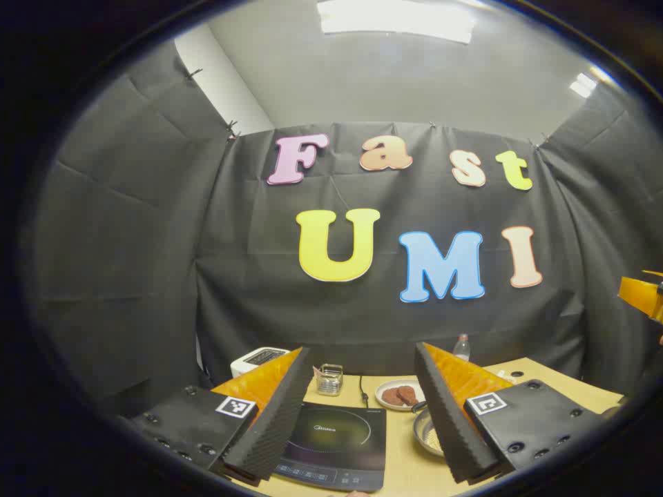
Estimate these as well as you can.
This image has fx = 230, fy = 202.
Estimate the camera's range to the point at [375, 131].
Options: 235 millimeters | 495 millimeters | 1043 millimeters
1043 millimeters
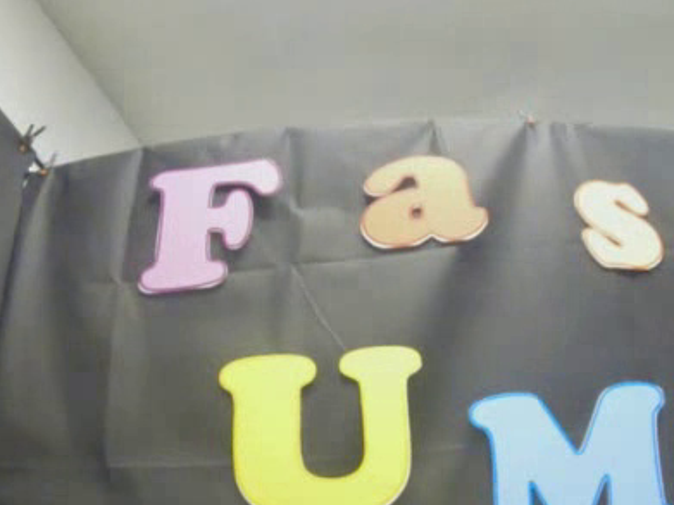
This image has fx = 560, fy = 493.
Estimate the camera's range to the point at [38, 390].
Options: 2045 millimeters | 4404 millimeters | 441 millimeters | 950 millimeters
950 millimeters
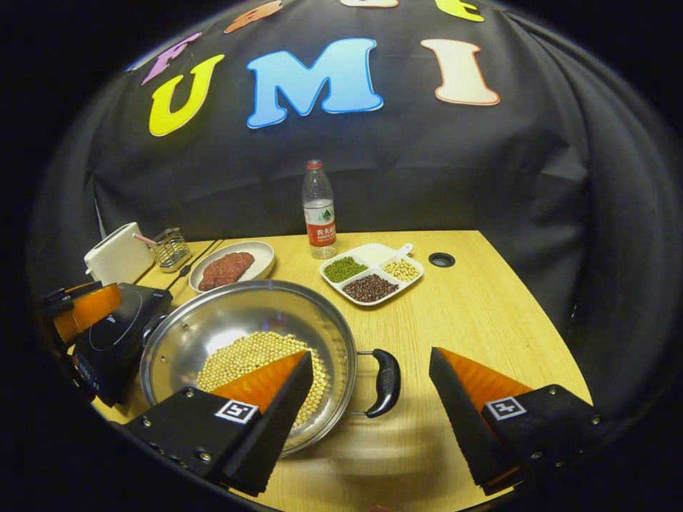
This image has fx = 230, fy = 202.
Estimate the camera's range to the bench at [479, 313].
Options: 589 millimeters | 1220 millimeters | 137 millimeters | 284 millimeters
284 millimeters
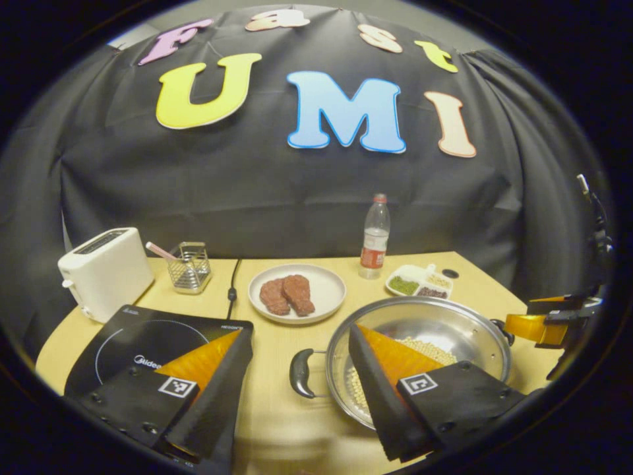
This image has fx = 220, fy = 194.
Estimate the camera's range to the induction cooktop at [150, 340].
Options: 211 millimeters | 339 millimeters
211 millimeters
